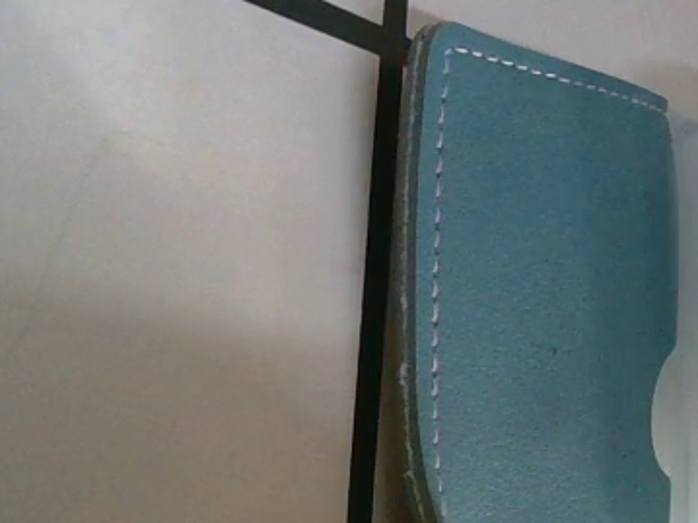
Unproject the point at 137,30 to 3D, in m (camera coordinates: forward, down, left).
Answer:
(0.079, -0.023, 0.021)

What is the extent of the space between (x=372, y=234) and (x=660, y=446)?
0.06m

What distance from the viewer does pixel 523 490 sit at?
3.93 inches

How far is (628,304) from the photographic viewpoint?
4.56 inches

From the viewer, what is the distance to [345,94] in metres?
0.10

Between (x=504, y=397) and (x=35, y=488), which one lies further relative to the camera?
(x=504, y=397)

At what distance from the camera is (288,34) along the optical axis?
0.09 metres

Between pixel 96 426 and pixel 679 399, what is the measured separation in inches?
3.71

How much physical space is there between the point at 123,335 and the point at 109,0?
33 mm

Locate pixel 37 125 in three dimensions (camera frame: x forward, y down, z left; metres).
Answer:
(0.073, -0.012, 0.028)

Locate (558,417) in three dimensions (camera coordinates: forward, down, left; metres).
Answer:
(0.104, 0.022, -0.029)

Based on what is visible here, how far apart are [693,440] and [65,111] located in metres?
0.11

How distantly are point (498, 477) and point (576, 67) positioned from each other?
2.31 inches

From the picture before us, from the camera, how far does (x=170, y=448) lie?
7.9 centimetres

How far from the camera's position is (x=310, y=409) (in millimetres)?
89

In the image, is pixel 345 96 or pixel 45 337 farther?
pixel 345 96

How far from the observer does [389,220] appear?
0.10 meters

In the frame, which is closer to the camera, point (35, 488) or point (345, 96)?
point (35, 488)

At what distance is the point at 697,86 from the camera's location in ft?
0.49

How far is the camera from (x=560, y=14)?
0.12 meters

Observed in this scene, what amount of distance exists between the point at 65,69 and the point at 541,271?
63 mm
